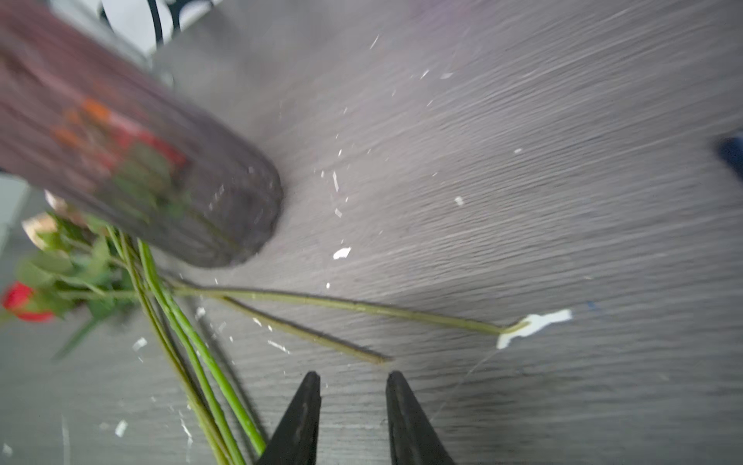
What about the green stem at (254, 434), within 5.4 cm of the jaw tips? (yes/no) No.
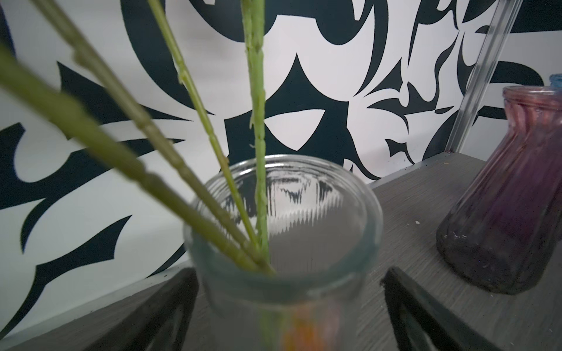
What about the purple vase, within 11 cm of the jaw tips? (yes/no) No.
